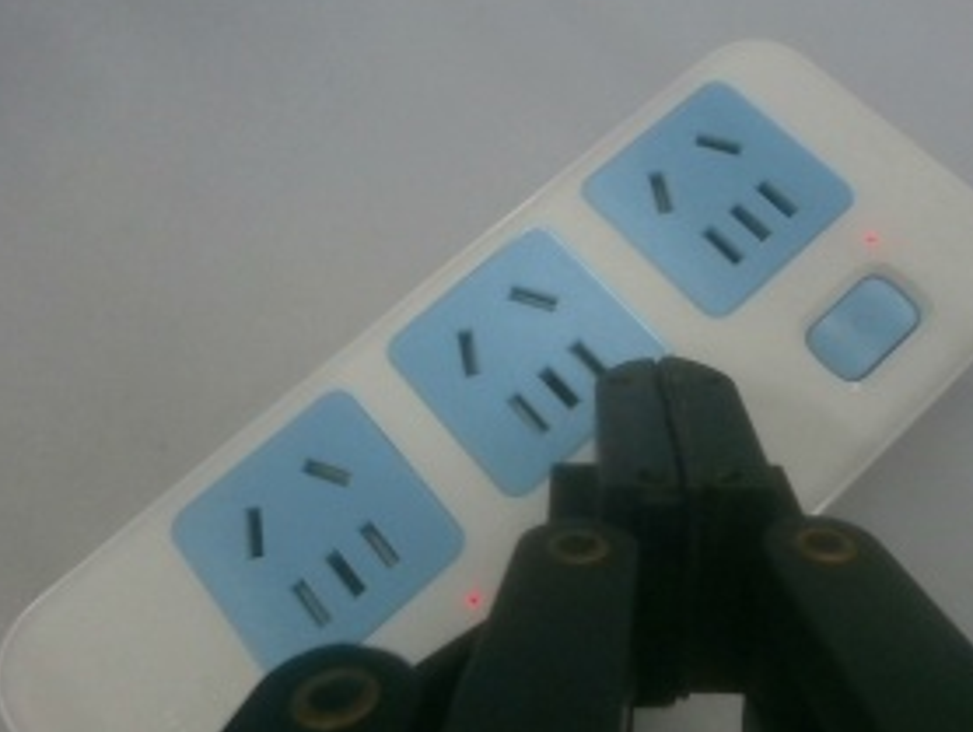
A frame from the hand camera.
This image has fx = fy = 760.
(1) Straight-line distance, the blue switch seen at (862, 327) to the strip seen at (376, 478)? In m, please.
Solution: 0.079 m
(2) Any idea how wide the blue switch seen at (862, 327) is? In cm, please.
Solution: 1.1 cm
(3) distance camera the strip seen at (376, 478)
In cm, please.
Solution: 11.5 cm
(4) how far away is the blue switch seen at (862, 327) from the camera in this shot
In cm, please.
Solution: 12.0 cm
